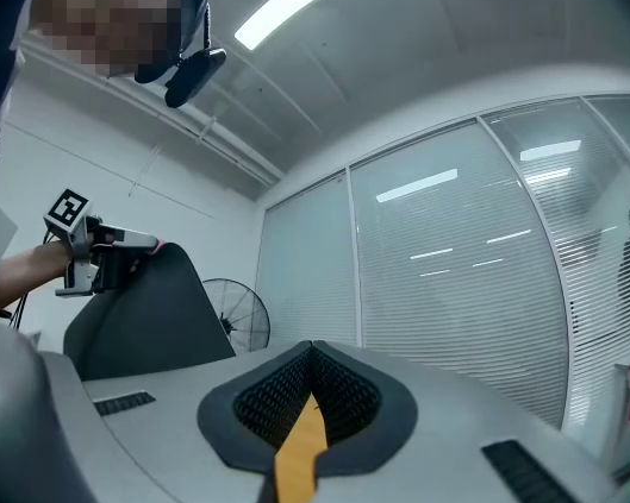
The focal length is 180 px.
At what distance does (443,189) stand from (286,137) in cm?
210.8

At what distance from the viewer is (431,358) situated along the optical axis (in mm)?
683

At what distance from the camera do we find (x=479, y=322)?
1.981 feet

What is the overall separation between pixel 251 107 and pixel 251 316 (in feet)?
7.782

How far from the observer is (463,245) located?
745 mm

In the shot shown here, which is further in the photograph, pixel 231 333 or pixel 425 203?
pixel 231 333

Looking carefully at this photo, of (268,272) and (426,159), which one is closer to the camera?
(426,159)

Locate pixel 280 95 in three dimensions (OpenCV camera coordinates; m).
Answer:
(-0.412, -1.841, 1.720)

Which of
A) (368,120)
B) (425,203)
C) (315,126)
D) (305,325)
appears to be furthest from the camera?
(315,126)

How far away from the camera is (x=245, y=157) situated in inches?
67.24

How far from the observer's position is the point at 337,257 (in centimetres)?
120.7

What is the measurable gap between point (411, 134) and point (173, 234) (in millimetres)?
2080

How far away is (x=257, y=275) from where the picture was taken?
1705 millimetres

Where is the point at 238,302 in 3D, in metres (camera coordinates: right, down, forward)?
(-0.624, 0.418, 1.381)

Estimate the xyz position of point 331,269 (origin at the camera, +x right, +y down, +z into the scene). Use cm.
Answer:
(11.2, 12.1, 120.6)

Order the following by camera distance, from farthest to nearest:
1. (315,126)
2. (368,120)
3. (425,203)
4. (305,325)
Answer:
1. (315,126)
2. (368,120)
3. (305,325)
4. (425,203)

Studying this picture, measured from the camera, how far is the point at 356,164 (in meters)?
1.354

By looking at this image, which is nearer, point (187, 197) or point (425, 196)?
point (425, 196)

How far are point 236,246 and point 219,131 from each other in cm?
113.2

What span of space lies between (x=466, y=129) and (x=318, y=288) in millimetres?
1519

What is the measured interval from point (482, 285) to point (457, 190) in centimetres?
53.8

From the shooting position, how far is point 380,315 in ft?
2.983

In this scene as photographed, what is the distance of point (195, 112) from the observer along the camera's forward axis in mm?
1149
